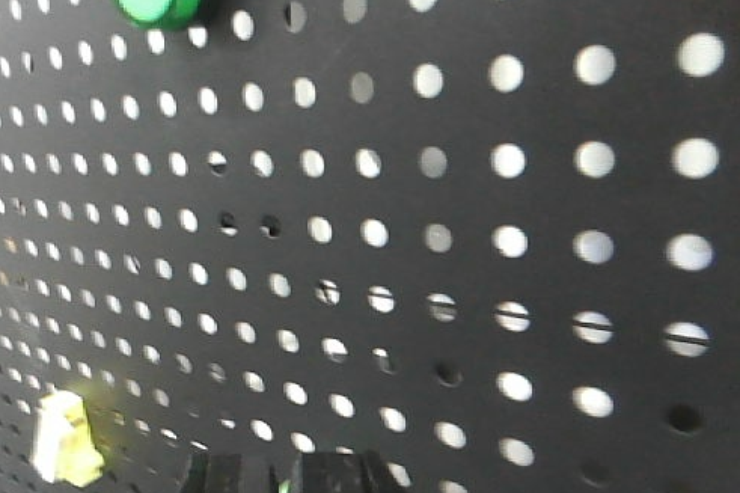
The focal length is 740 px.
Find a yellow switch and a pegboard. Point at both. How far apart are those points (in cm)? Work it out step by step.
Yellow switch: pixel (64, 453), depth ≈ 28.7 cm
Pegboard: pixel (431, 220), depth ≈ 16.7 cm
Difference in the image plane ≈ 13.9 cm
Depth difference = 28.7 − 16.7 = 12.0 cm
Distance = √(difference in the image plane² + depth difference²) = √(13.9² + 12.0²) = 18.4 cm
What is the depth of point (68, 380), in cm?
30.4
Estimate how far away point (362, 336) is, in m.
0.190
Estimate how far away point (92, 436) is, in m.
0.303
